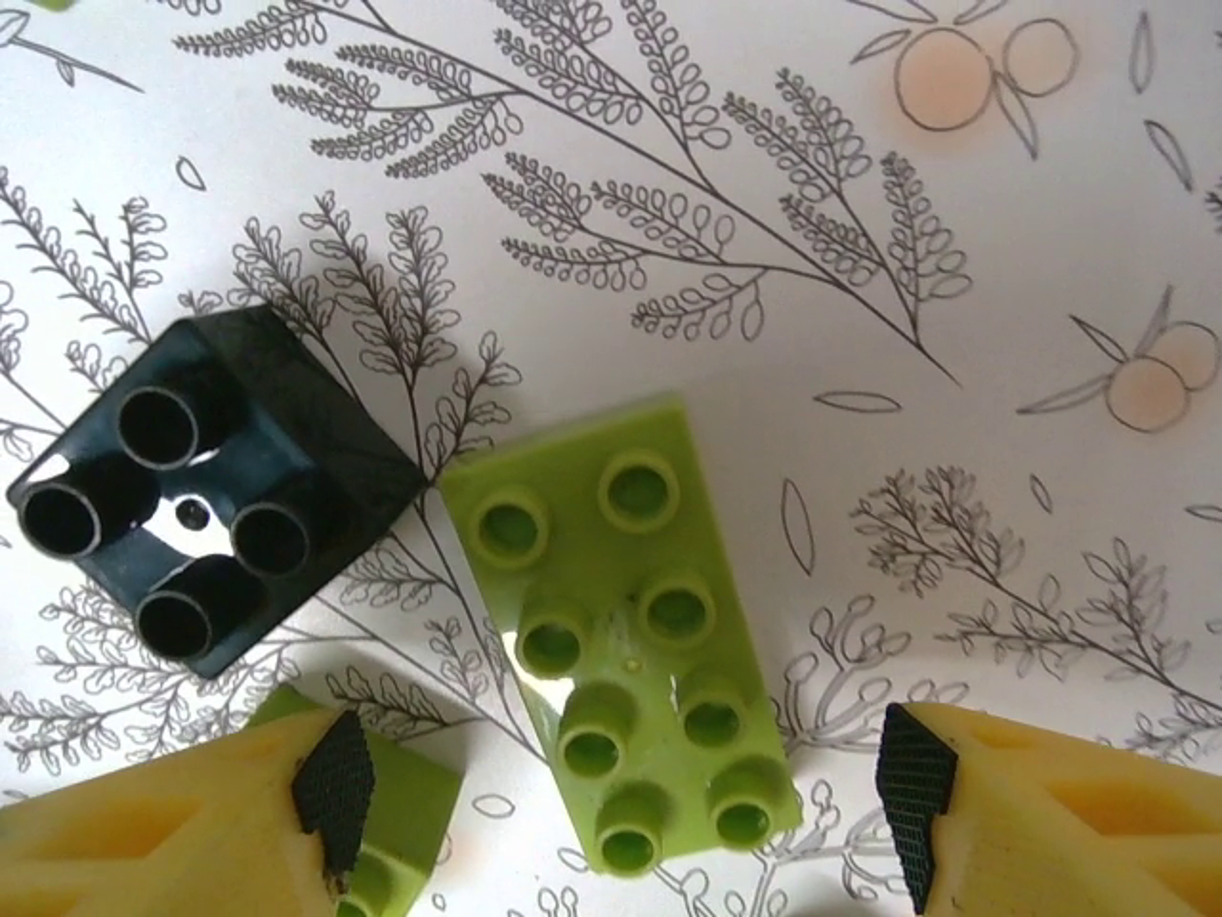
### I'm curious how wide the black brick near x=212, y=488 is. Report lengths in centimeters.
3.6

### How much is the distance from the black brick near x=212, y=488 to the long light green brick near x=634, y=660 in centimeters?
5.4

